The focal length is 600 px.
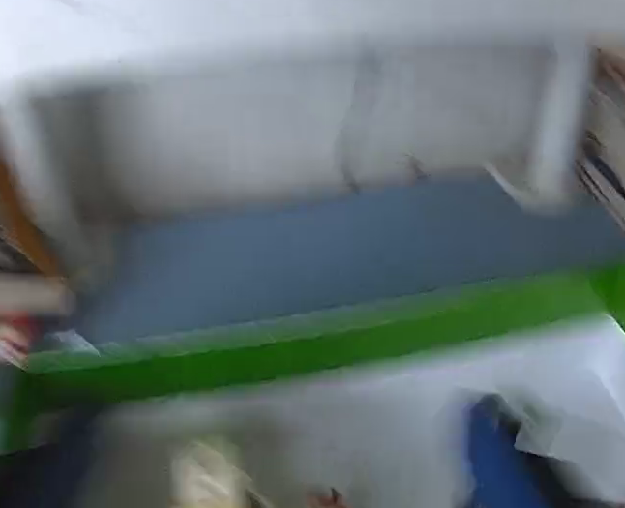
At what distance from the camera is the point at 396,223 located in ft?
1.353

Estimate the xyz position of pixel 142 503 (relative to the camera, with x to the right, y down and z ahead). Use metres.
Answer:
(-0.066, 0.099, 0.214)

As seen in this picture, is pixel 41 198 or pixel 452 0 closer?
pixel 452 0

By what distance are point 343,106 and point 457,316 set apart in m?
0.228

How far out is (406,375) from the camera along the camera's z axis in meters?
0.252

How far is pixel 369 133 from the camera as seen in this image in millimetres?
440

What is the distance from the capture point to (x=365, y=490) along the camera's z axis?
0.786ft

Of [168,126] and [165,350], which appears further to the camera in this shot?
[168,126]

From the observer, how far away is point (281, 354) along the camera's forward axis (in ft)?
0.748

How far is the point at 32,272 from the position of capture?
0.965 ft

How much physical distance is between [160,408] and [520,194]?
0.308 metres

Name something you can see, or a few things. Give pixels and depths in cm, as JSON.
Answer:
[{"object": "white shelf", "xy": [354, 8], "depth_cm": 8.3}]

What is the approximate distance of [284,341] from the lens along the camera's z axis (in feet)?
0.729

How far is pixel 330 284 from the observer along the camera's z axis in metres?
0.363

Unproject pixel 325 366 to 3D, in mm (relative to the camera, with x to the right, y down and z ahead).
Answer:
(6, 45, 239)

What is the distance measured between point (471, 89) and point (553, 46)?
0.266ft

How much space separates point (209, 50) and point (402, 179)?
0.392 metres

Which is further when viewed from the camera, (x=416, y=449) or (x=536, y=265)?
(x=536, y=265)
